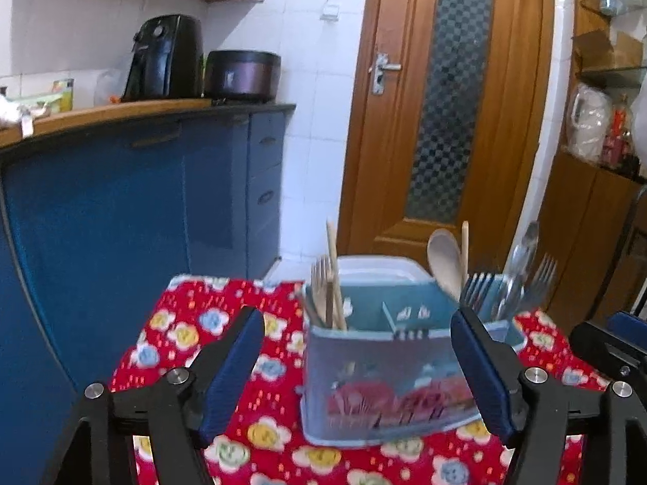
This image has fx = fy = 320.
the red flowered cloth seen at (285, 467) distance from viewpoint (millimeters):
196
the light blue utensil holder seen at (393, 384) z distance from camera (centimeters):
21.0
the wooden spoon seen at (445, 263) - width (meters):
0.026
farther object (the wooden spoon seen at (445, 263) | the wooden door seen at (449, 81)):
wooden door
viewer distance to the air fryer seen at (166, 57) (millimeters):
700
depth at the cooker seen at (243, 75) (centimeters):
103.6
